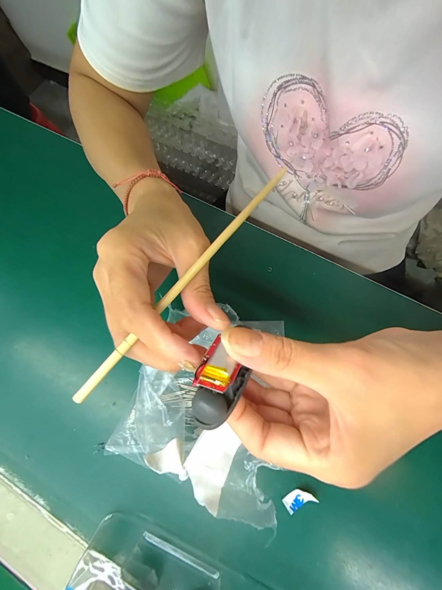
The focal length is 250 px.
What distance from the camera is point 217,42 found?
20.2cm

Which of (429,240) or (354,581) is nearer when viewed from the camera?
(354,581)

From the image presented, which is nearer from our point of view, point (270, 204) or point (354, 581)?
point (354, 581)

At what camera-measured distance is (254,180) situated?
37.6 centimetres

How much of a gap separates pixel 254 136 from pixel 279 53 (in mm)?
64

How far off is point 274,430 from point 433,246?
26.08 inches

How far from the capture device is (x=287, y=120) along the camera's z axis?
22.3 centimetres

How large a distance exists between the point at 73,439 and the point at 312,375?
0.673 feet

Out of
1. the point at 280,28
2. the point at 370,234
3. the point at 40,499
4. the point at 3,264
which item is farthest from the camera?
the point at 3,264

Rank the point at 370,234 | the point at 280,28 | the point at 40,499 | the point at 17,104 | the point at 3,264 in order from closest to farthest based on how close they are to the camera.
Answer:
1. the point at 280,28
2. the point at 40,499
3. the point at 370,234
4. the point at 3,264
5. the point at 17,104

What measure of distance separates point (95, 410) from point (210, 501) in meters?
0.12

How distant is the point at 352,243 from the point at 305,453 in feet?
0.98

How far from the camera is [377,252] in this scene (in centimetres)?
36.4

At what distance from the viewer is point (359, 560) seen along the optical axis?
0.18 m

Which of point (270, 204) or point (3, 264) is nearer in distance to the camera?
point (270, 204)

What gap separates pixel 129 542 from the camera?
18.5 centimetres

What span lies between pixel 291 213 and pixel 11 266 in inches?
23.72

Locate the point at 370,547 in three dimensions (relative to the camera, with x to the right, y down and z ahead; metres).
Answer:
(0.110, 0.186, 0.185)

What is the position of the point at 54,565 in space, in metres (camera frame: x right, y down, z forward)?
(-0.122, 0.197, 0.183)

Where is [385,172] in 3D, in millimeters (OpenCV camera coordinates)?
(141, -104, 215)

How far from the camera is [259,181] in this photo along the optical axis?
37.0 cm

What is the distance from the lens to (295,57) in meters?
0.18

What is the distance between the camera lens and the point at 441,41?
0.474ft
